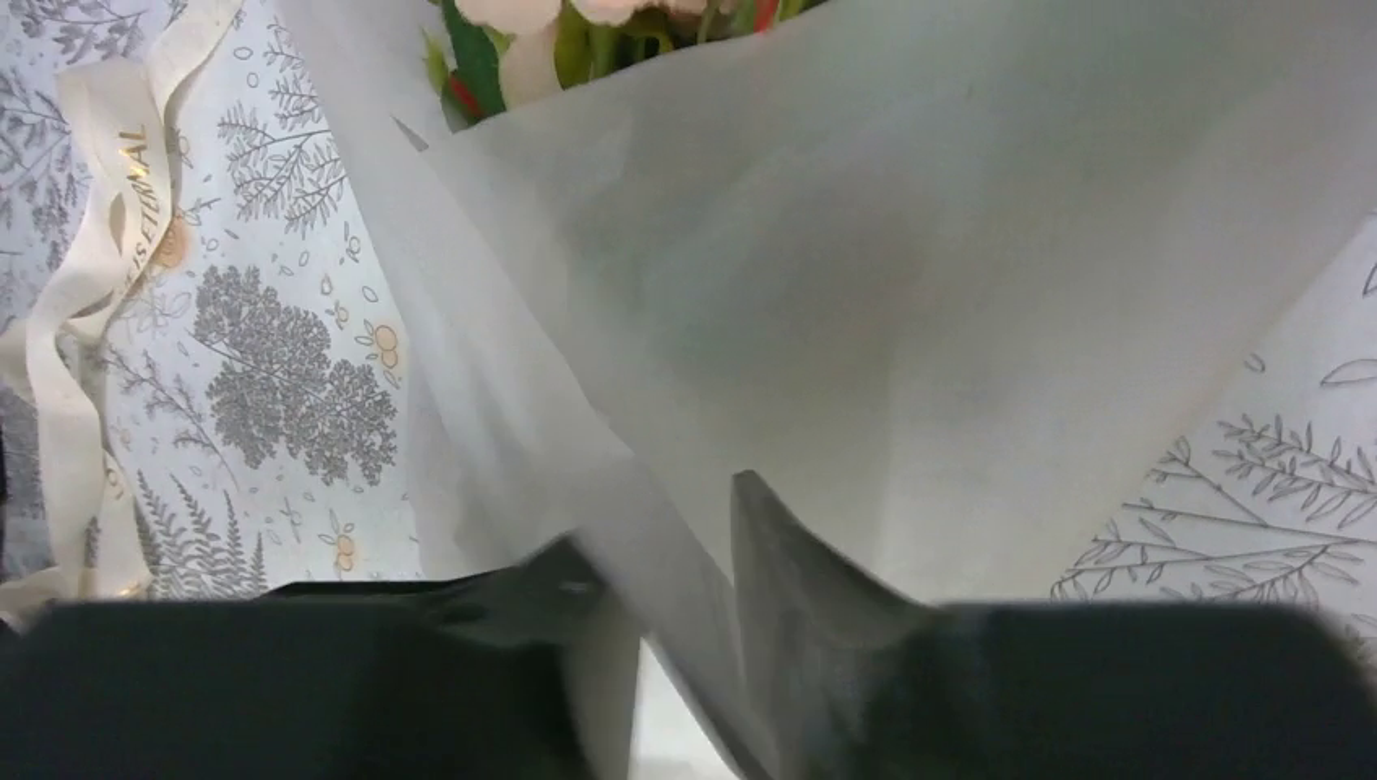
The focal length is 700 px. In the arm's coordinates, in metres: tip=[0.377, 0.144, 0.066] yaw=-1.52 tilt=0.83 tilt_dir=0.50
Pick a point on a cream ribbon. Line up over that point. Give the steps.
Cream ribbon: at (117, 90)
Where the gripper would land: (782, 434)
Error right in the picture: about -0.310 m
Error up in the picture: about 0.133 m
Picture right, in the arm's axes = (cos(yaw), sin(yaw)) = (cos(-1.52), sin(-1.52)) = (0.051, -0.999)
Picture up, in the arm's axes = (-sin(yaw), cos(yaw)) = (0.999, 0.051)
Move = error right * picture right + error up * picture up = -0.310 * (0.051, -0.999) + 0.133 * (0.999, 0.051) = (0.117, 0.316) m
Target = tip + move = (0.377, 0.144) + (0.117, 0.316) = (0.494, 0.460) m
Length of the move = sqrt(0.117^2 + 0.316^2) = 0.337 m
Lined up before moving (within 0.02 m)? 0.337 >= 0.02, so no
